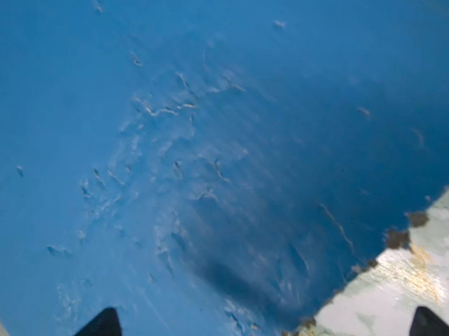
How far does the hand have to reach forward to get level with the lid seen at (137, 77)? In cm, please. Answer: 5.4
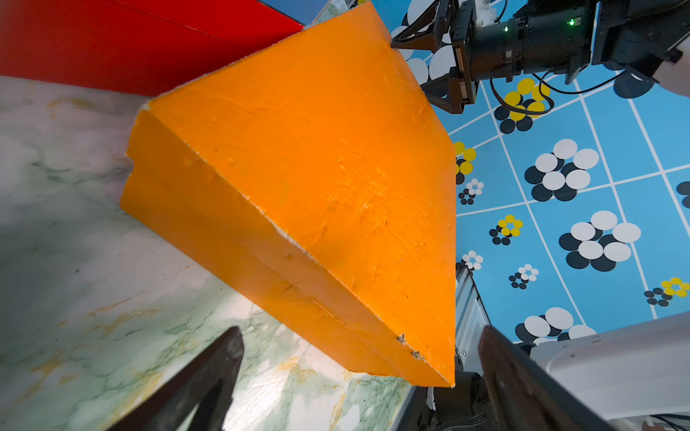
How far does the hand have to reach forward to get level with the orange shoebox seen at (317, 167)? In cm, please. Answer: 8.0
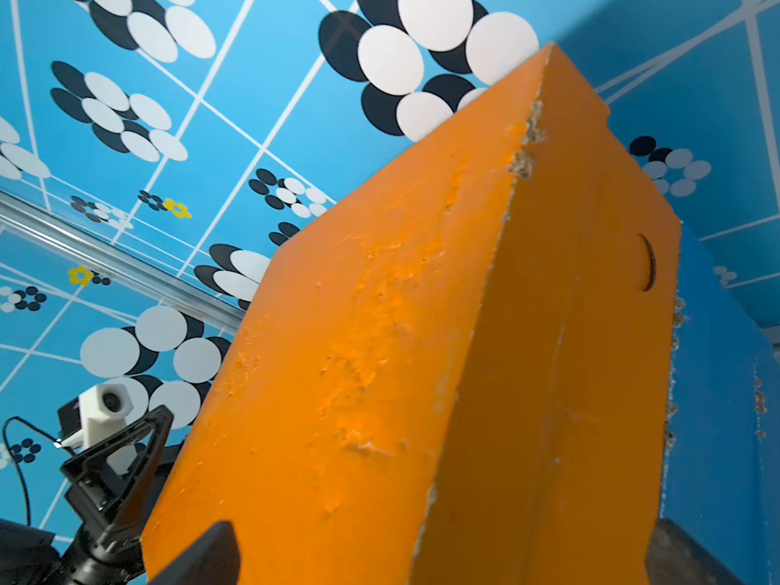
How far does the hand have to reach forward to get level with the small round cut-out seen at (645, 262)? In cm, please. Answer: 12.3
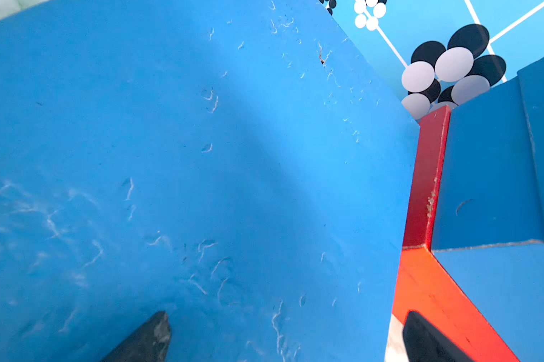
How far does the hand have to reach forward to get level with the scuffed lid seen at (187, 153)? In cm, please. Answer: 6.7
